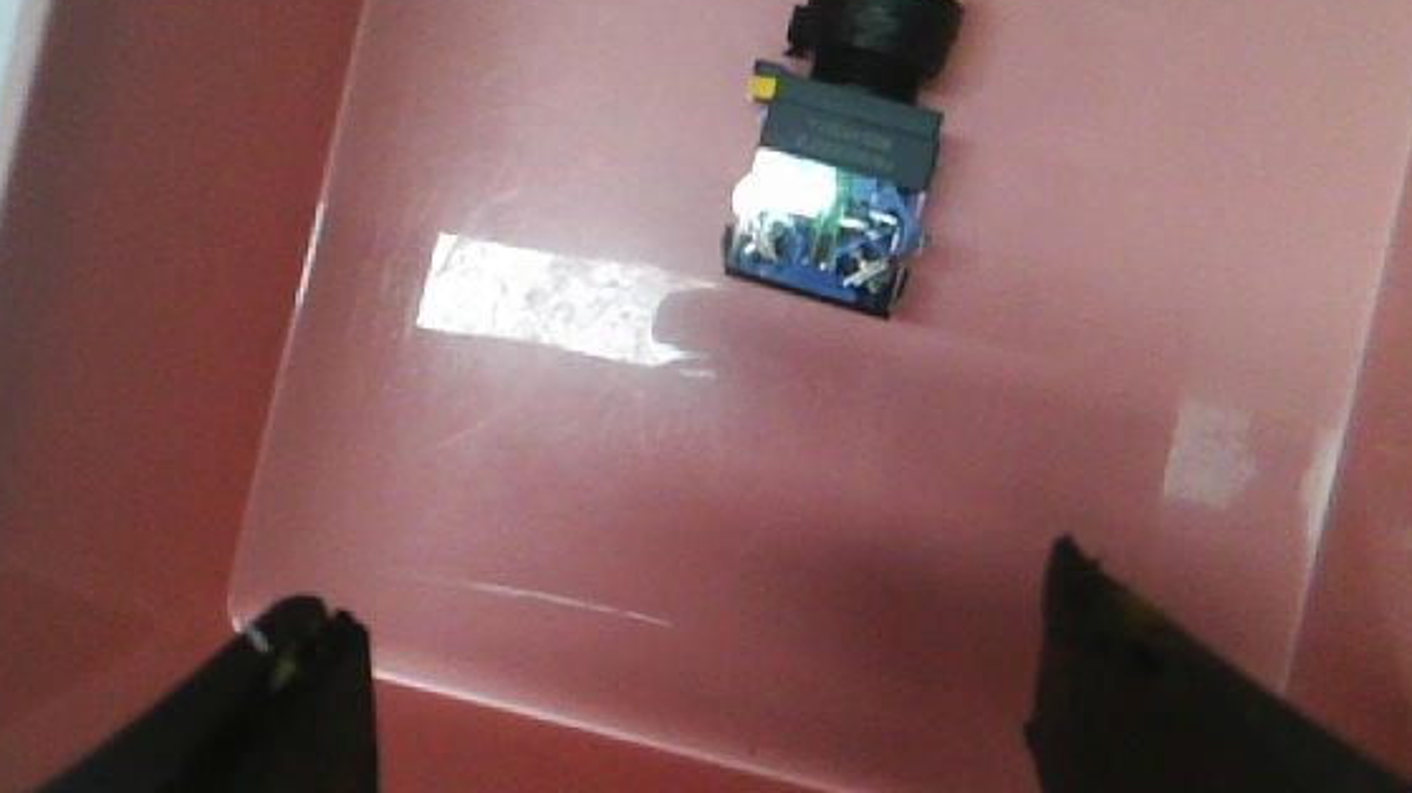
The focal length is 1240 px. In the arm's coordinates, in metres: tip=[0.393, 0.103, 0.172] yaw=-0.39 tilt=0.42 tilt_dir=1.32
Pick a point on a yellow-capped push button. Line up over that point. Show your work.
Yellow-capped push button: pixel (857, 102)
Spot straight below the gripper: (738, 529)
Error right in the picture: about 0.024 m
Error up in the picture: about 0.081 m
Picture right, in the arm's axes = (cos(yaw), sin(yaw)) = (cos(-0.39), sin(-0.39)) = (0.925, -0.380)
Picture up, in the arm's axes = (-sin(yaw), cos(yaw)) = (0.380, 0.925)
Move = error right * picture right + error up * picture up = 0.024 * (0.925, -0.380) + 0.081 * (0.380, 0.925) = (0.053, 0.066) m
Target = tip + move = (0.393, 0.103) + (0.053, 0.066) = (0.446, 0.169) m
Length of the move = sqrt(0.053^2 + 0.066^2) = 0.085 m
Already lined up (within 0.02 m)? 0.085 >= 0.02, so no
